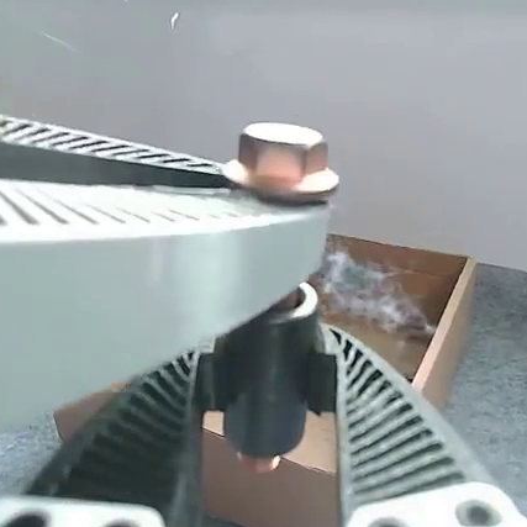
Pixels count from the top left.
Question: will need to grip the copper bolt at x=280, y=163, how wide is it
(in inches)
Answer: 0.6

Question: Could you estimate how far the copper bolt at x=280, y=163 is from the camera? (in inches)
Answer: 3.6

